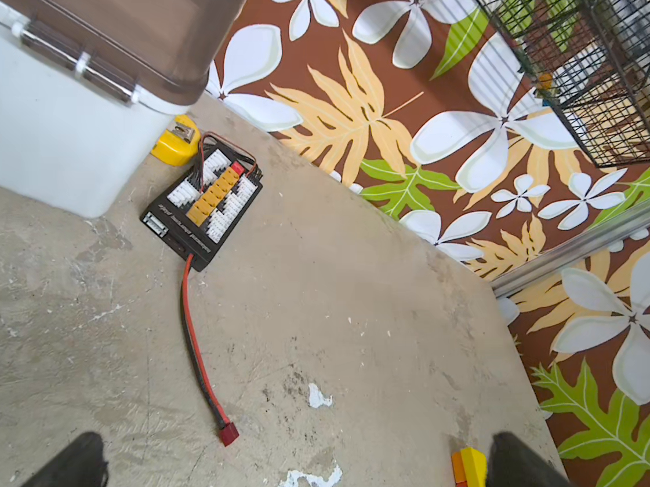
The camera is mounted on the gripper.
> Viewed in portrait after a clockwise quarter-turn, does the red lead at (193,337) lie toward the top or bottom?
top
> If a person described the red lead at (193,337) as being to the left of the tower at (472,479) here, did they make an error?
no
> Turn the image upside down: which of the red lead at (193,337) or the tower at (472,479) would now appear lower?
the red lead
